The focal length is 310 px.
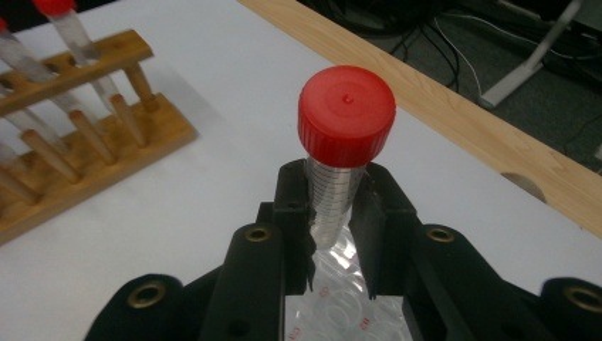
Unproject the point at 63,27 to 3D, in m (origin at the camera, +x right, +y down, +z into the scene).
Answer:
(-0.163, -0.098, 0.211)

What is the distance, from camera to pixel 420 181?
282mm

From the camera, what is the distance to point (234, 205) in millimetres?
262

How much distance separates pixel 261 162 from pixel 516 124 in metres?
1.290

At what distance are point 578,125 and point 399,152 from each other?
1.371 metres

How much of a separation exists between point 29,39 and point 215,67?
9.81 inches

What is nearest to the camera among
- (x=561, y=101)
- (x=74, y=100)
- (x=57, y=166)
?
(x=57, y=166)

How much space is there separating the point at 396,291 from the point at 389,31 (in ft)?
5.558

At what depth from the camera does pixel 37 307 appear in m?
0.211

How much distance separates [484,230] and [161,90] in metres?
0.350

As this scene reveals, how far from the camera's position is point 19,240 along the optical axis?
9.36 inches

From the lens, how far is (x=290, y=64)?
0.374 m

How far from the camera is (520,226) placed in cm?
26.0

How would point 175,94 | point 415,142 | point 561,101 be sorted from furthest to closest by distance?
point 561,101 > point 175,94 > point 415,142

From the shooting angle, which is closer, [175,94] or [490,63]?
[175,94]

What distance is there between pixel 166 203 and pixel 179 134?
6.7cm

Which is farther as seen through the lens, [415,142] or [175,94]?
[175,94]

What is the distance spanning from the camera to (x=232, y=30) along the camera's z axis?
413mm

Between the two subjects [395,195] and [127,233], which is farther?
[127,233]

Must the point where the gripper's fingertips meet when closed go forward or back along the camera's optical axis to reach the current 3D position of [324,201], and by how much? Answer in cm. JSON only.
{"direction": "back", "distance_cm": 3.0}

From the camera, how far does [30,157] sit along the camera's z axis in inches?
10.44

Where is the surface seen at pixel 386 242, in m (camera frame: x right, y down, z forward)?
(0.021, 0.017, 0.075)

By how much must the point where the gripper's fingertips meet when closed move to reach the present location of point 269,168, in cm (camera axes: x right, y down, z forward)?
(-3.8, -0.8, 17.3)

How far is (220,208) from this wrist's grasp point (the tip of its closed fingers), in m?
0.168

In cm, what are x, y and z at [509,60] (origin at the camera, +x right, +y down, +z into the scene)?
(100.0, -52.6, 146.8)

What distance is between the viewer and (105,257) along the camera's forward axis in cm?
23.3

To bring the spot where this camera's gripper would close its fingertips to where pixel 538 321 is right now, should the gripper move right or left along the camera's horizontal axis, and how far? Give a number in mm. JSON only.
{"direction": "right", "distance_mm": 28}
